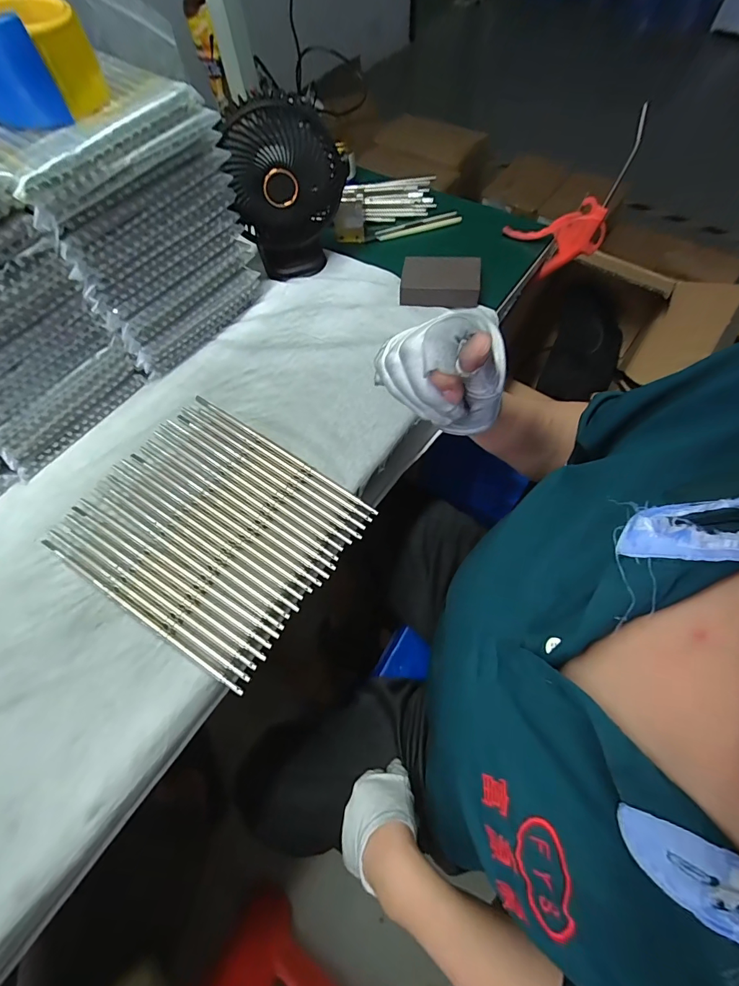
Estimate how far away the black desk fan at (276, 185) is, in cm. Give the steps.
Edges: (272, 91), (311, 275)
True span ≈ 23.1 cm
Apparent span = sqrt((311 - 272)^2 + (275 - 91)^2) = 188 px
Focal length ≈ 410 px
Distance from the camera = focal length * true span / apparent span = 410 * 23.1 / 188 = 50.4 cm
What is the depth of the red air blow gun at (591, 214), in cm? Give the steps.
Edges: (503, 235), (649, 107)
True span ≈ 23.2 cm
Apparent span = sqrt((649 - 503)^2 + (235 - 107)^2) = 194 px
Distance from the camera = focal length * true span / apparent span = 410 * 23.2 / 194 = 49.0 cm
